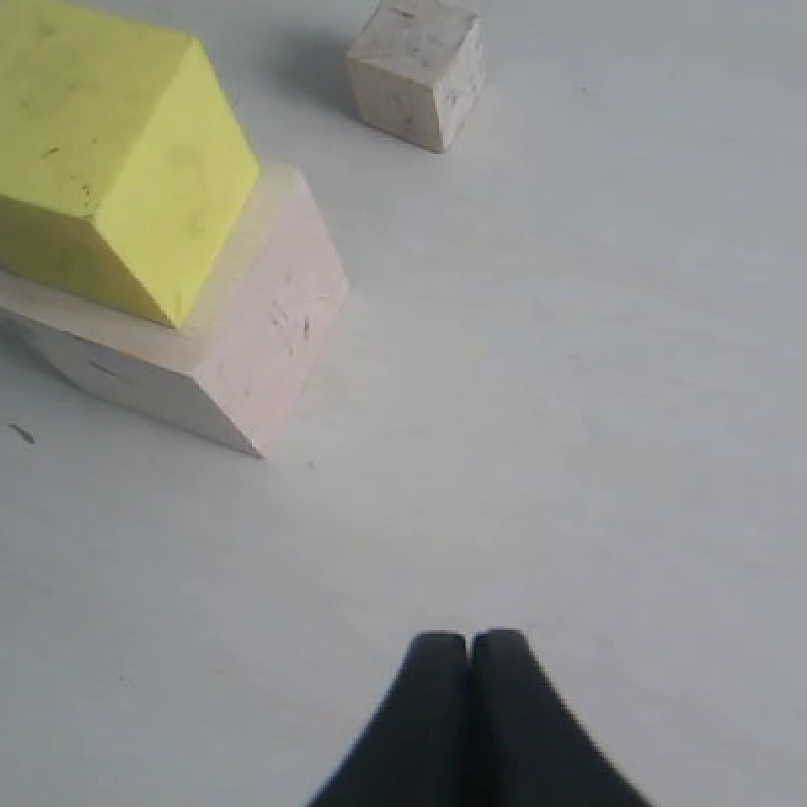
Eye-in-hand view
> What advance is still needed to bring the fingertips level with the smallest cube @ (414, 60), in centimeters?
The smallest cube @ (414, 60) is 30.2 centimeters ahead.
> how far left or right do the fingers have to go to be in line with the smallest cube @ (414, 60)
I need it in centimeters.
1.5 centimeters left, roughly.
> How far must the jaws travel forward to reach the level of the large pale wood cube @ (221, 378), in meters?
Around 0.198 meters forward.
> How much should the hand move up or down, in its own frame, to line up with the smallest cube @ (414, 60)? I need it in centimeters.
You'd move 7.9 centimeters up.
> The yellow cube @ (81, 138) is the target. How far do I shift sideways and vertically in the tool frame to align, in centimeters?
You'd move 9.6 centimeters left and 5.8 centimeters up.
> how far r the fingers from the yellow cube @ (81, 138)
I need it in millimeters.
Something like 196 millimeters.
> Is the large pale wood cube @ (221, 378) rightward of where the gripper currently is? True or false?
False.
